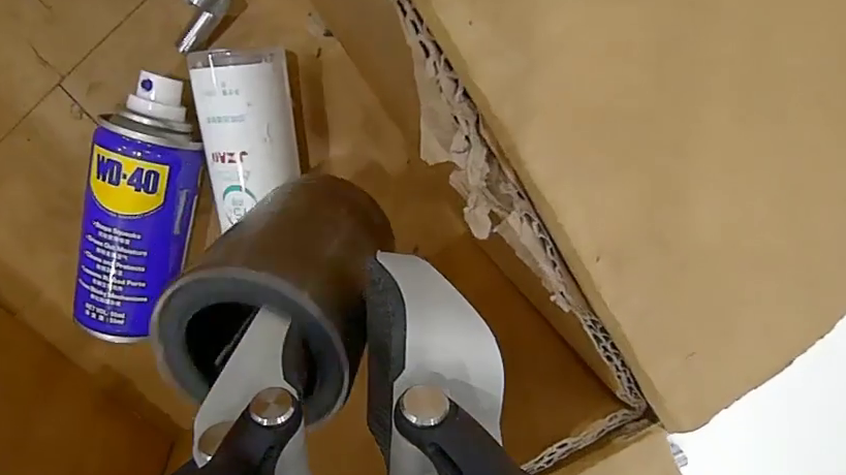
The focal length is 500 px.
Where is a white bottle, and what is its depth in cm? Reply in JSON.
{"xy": [242, 90], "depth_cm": 18.7}
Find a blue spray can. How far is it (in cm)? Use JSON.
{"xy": [146, 158], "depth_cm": 19.2}
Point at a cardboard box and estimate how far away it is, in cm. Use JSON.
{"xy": [664, 44], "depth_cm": 8.4}
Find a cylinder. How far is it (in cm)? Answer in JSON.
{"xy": [296, 256], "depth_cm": 11.7}
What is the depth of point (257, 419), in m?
0.085
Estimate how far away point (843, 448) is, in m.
0.406
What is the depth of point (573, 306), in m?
0.113
